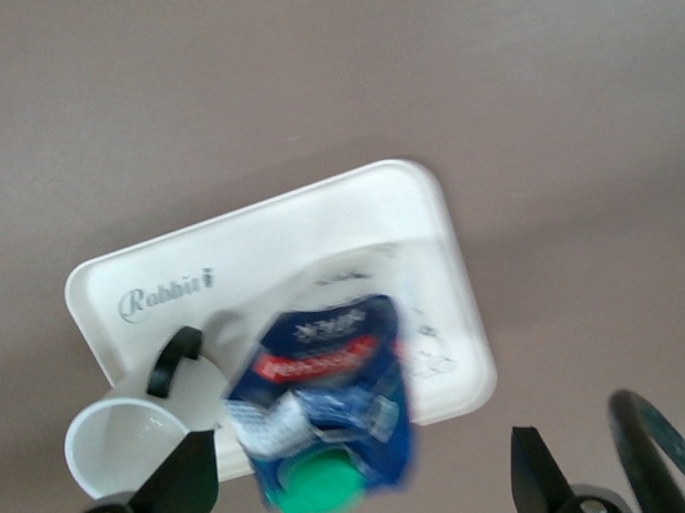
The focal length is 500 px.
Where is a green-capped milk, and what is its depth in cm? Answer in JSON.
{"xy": [324, 395], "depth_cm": 21.4}
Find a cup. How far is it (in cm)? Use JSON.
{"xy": [115, 446], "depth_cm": 37.3}
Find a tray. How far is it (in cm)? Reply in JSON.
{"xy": [369, 232], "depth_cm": 38.1}
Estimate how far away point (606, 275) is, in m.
0.400
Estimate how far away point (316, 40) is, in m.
0.350
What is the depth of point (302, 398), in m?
0.213
